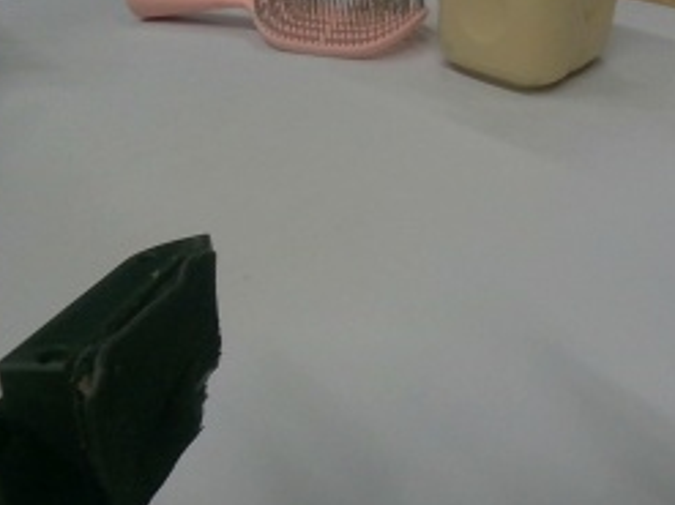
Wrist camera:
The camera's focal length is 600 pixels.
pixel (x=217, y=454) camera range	17.2 centimeters
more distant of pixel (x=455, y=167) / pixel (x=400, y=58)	pixel (x=400, y=58)
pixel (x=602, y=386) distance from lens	17.1 centimeters
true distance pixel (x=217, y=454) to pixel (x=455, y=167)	15.9 centimeters
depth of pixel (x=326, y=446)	16.9 centimeters
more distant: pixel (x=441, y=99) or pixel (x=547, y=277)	pixel (x=441, y=99)
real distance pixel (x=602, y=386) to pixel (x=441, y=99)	19.4 centimeters
